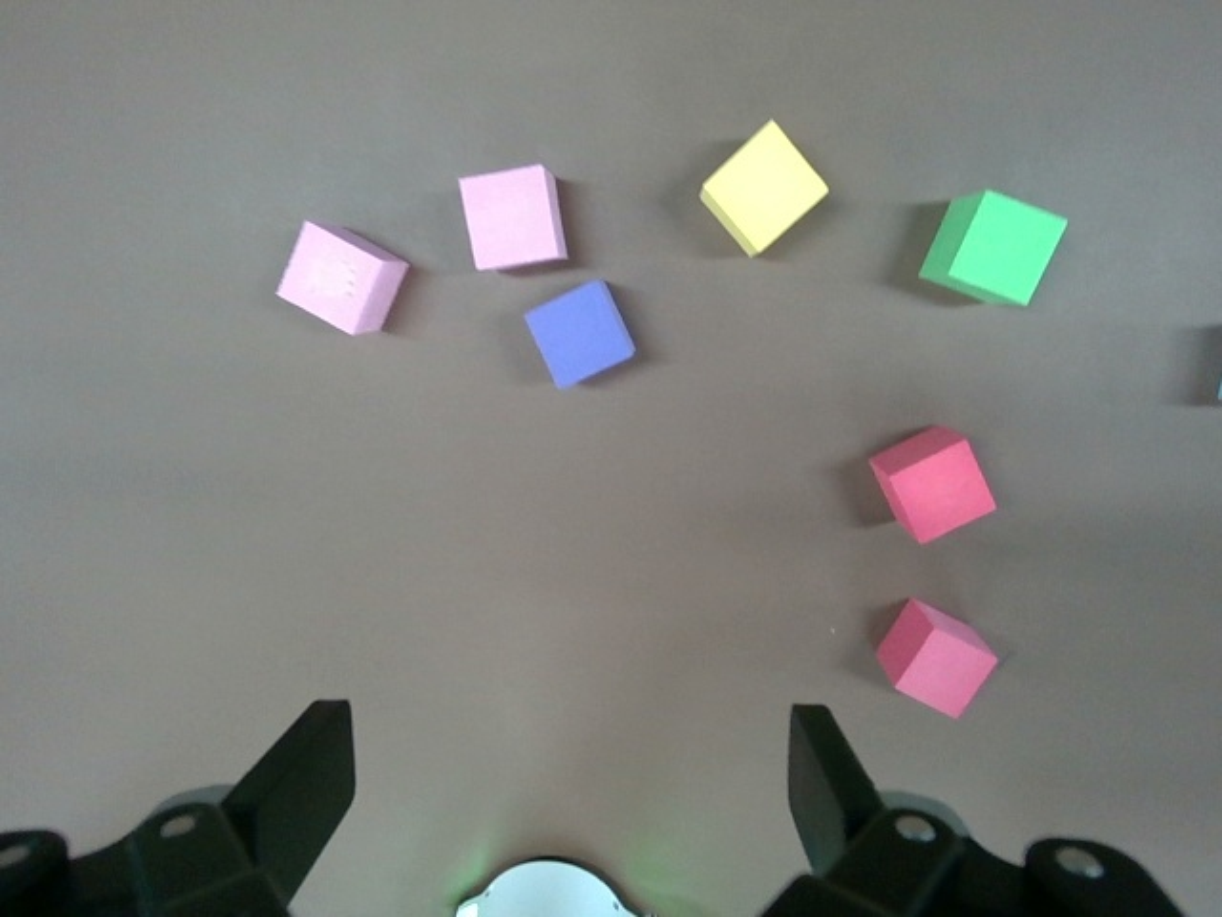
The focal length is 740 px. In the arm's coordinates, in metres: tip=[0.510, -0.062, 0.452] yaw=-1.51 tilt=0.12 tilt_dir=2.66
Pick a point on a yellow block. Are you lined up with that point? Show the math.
Yellow block: at (766, 186)
Going straight down, the gripper lands at: (639, 435)
Error right in the picture ~ 0.091 m
Error up in the picture ~ 0.183 m
Picture right, in the arm's axes = (cos(yaw), sin(yaw)) = (cos(-1.51), sin(-1.51)) = (0.061, -0.998)
Picture up, in the arm's axes = (-sin(yaw), cos(yaw)) = (0.998, 0.061)
Move = error right * picture right + error up * picture up = 0.091 * (0.061, -0.998) + 0.183 * (0.998, 0.061) = (0.188, -0.080) m
Target = tip + move = (0.510, -0.062) + (0.188, -0.080) = (0.698, -0.142) m
Length of the move = sqrt(0.188**2 + (-0.080)**2) = 0.204 m
Lined up (within 0.02 m)? 0.204 >= 0.02, so no
